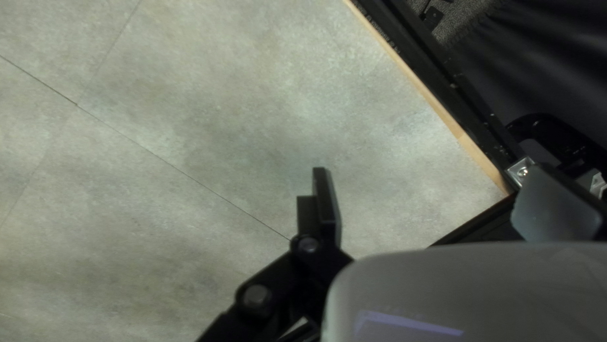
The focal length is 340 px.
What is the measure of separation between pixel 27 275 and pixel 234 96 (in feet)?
0.933

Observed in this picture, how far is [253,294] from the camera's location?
0.095 m

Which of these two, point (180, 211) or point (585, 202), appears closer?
point (585, 202)

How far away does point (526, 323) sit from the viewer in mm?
65

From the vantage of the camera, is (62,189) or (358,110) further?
(62,189)

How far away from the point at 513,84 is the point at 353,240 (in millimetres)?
711

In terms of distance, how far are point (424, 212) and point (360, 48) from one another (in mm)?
153

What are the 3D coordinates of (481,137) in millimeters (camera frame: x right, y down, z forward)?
(136, -27, 256)

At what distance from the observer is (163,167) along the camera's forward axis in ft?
0.857

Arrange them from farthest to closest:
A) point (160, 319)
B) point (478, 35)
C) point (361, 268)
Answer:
point (478, 35)
point (160, 319)
point (361, 268)

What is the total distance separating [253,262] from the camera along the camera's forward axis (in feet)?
1.066

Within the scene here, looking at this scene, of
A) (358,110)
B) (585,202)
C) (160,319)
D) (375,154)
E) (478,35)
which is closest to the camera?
(585,202)

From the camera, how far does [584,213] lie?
0.383 ft

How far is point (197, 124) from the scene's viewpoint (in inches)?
9.49

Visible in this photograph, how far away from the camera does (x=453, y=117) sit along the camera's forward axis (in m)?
0.248

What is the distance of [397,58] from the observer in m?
0.219

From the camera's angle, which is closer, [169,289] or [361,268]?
[361,268]

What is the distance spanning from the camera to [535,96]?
75.7 cm

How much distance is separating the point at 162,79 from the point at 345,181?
15.1cm

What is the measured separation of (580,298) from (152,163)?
25.7 cm

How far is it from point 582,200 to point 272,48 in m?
0.173

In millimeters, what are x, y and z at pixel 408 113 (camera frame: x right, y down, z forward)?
(76, -42, 240)

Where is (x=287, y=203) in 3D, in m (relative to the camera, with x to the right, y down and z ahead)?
(-0.011, 0.025, 0.284)
